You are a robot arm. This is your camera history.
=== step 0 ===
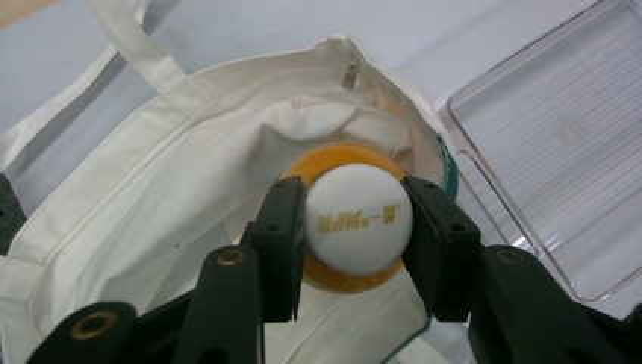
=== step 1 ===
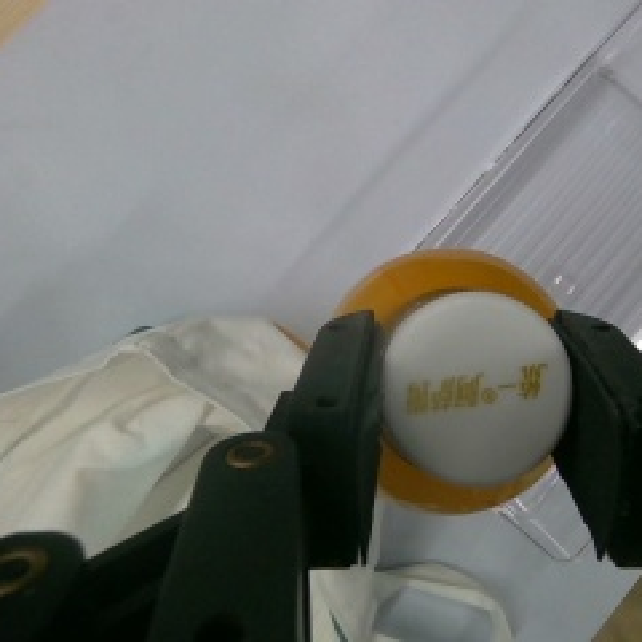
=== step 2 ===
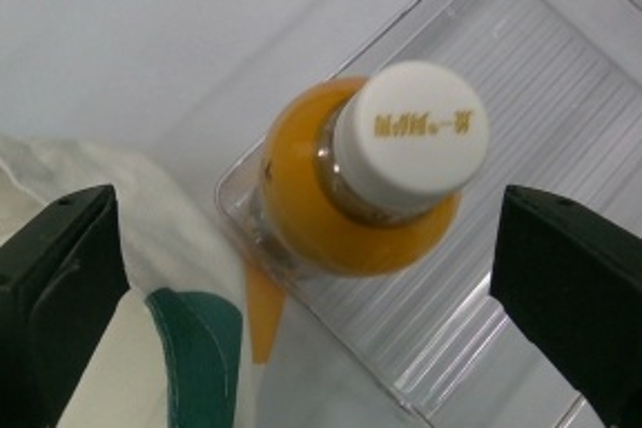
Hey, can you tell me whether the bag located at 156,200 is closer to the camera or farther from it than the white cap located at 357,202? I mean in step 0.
Farther
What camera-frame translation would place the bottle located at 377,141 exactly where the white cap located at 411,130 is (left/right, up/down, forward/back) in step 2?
Right by 7mm, up by 2mm, forward by 1mm
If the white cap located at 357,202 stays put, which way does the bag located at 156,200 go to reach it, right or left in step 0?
Right
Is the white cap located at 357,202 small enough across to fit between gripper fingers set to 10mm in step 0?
No
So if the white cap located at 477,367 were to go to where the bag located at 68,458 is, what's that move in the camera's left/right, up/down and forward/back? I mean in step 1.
Left by 158mm, down by 52mm, forward by 160mm
